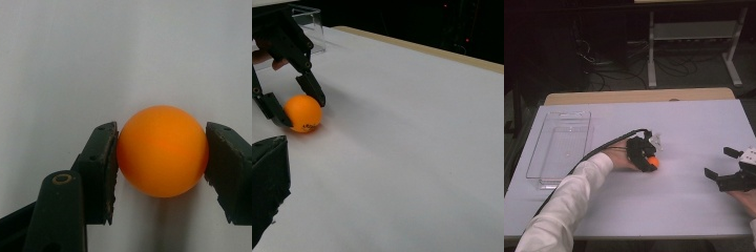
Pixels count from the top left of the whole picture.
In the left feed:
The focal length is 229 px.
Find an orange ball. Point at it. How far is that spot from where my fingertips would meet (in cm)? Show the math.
Where the fingertips would meet: at (161, 141), depth ≈ 11.4 cm
Orange ball: at (162, 151), depth ≈ 7.6 cm
Forward = object depth − fingertip depth = 7.6 − 11.4 = -3.8 cm
Right of the fingertips ≈ -0.3 cm
Down from the fingertips ≈ 0.1 cm
Straight-line distance = √(forward² + right² + down²) = √((-3.8)² + (-0.3)² + 0.1²) = 3.8 cm
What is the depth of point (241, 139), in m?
0.081
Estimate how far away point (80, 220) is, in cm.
5.1
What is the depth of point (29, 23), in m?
0.147
